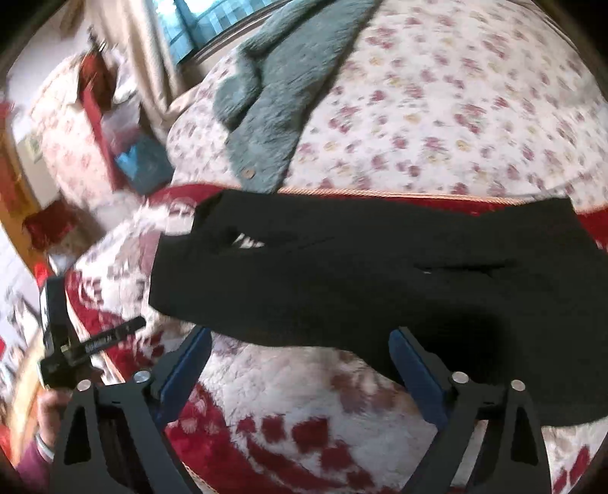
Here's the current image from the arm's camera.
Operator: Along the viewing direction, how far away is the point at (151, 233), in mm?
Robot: 470 millimetres or so.
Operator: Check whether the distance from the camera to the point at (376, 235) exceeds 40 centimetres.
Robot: No
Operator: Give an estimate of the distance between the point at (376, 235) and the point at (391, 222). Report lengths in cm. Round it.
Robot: Just about 3 centimetres.
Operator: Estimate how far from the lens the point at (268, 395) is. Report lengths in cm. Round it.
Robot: The camera is 19 centimetres from the point at (268, 395).
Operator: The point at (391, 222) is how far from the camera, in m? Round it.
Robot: About 0.28 metres from the camera.
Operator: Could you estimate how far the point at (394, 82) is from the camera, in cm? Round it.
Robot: Roughly 32 centimetres from the viewpoint.
